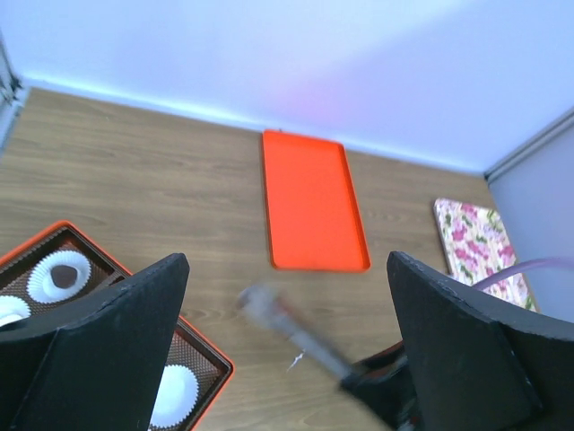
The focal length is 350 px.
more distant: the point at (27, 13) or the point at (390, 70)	the point at (390, 70)
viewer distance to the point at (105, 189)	57.9 centimetres
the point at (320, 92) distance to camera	72.0 centimetres
